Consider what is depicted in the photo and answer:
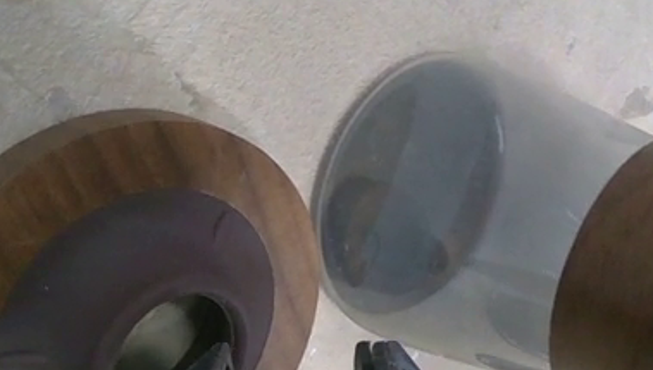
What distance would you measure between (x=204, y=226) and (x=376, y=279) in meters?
0.061

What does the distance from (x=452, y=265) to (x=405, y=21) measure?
71 millimetres

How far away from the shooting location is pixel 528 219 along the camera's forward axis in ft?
0.571

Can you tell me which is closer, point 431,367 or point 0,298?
point 0,298

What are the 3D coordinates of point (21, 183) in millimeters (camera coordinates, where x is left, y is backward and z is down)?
(57, -140, 0)

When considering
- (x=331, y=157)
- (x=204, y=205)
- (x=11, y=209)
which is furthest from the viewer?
(x=331, y=157)

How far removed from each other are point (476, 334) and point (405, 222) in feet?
0.115

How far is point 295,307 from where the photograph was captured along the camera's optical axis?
0.644 feet

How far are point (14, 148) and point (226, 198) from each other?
4.6 cm

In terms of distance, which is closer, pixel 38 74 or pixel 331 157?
pixel 38 74

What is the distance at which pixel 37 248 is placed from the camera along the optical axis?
0.145 meters

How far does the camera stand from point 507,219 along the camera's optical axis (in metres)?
0.180

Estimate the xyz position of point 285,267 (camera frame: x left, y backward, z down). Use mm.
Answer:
(11, -190, 21)

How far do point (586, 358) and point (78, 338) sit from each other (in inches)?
4.22

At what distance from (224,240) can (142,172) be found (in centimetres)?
2.7

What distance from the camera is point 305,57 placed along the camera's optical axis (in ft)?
0.630

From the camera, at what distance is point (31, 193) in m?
0.142

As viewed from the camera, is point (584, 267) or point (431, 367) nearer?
point (584, 267)

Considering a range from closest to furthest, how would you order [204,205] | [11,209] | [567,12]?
[11,209]
[204,205]
[567,12]

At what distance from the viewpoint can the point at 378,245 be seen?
20.5cm

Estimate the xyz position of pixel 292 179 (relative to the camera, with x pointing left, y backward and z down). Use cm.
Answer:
(0.8, -18.3, -0.1)

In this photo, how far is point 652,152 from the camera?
16.4cm

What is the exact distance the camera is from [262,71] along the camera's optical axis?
185 millimetres
